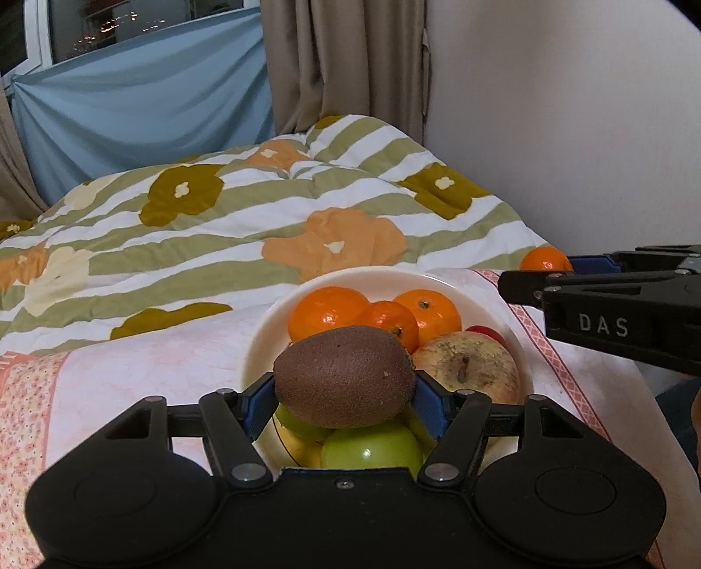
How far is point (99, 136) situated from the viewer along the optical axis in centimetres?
93.2

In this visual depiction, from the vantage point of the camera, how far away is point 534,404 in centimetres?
8.7

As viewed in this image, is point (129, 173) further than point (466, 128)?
No

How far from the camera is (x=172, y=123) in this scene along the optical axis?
1051 mm

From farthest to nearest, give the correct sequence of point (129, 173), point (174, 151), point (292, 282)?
point (174, 151) > point (129, 173) > point (292, 282)

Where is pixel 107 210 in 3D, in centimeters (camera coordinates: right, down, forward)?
(-71.4, -28.4, 75.9)

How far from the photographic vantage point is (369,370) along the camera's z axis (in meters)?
0.128

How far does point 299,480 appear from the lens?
0.199ft

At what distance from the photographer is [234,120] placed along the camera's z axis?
115.5 cm

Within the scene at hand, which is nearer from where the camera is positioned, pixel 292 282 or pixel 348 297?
pixel 348 297

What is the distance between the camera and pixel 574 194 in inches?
27.28

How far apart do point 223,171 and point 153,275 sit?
1.117 feet

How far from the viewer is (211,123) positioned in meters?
1.123

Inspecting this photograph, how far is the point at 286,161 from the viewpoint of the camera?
3.045 ft

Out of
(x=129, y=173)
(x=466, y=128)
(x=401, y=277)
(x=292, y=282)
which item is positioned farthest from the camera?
(x=466, y=128)

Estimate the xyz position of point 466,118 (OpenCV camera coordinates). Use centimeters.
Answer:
(43.5, -67.2, 98.1)

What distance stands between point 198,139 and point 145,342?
122.2cm

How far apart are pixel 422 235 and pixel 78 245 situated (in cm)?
88.2

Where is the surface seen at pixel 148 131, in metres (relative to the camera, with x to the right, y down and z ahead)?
(-0.811, -0.717, 1.025)

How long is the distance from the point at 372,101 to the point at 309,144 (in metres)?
0.358

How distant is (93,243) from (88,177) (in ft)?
2.330

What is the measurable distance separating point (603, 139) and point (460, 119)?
593 mm

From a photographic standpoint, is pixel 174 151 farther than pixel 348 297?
Yes
